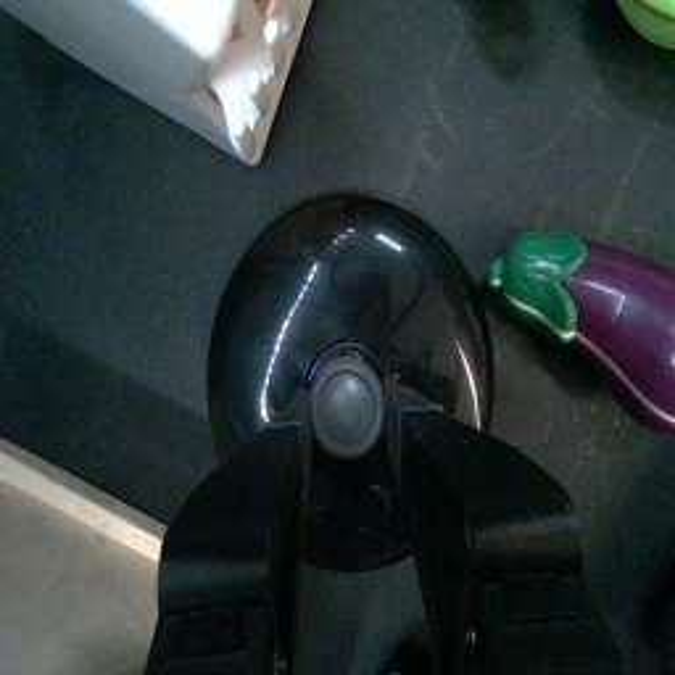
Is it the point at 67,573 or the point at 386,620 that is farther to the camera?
the point at 386,620

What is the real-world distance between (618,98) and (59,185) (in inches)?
8.47

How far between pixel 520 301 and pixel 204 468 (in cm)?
13.0

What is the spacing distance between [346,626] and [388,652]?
0.020 m

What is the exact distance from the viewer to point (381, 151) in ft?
0.509

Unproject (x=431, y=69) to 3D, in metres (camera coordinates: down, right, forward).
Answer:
(-0.075, 0.034, 0.151)

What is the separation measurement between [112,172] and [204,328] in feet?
0.192

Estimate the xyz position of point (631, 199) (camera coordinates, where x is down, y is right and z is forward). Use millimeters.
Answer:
(-39, 109, 152)

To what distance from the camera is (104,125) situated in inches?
6.33

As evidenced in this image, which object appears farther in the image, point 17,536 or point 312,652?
point 312,652

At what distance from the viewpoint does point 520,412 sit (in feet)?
0.528

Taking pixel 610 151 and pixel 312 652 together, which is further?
pixel 312 652

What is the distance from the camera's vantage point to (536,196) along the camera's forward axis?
0.503ft

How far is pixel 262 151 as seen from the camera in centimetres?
15.5

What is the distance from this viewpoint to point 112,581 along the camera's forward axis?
151mm

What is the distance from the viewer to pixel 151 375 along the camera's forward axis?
0.168 m

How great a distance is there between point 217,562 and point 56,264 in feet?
0.475

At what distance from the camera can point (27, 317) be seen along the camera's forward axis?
17.0cm

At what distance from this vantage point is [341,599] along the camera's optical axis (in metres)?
0.173

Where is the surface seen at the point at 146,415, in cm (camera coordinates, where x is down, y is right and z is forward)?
(2.3, -7.9, 17.0)

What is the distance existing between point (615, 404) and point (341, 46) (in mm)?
146
